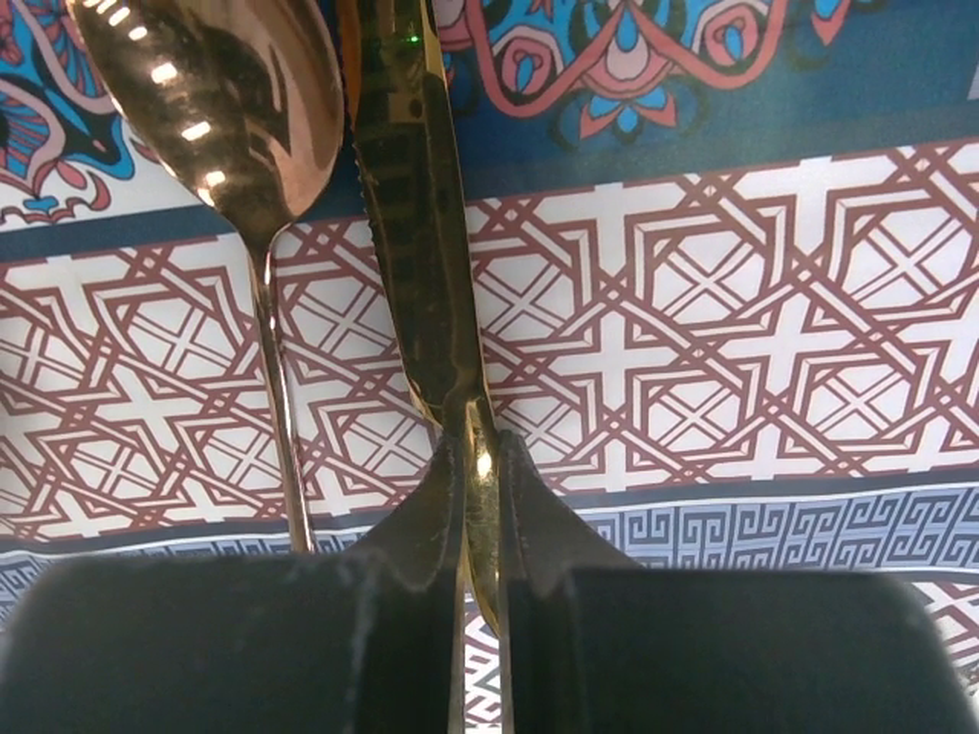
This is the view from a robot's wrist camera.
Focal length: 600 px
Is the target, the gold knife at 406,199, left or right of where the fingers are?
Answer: Pretty sure it's left.
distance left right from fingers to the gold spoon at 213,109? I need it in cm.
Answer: Best guess: 4.0 cm to the left.
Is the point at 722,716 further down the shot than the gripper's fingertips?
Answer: Yes.
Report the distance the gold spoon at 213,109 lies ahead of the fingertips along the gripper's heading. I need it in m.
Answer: 0.006 m from the fingertips.
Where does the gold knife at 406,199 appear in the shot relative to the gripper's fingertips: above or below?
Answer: In the shot, the gold knife at 406,199 is above the gripper's fingertips.
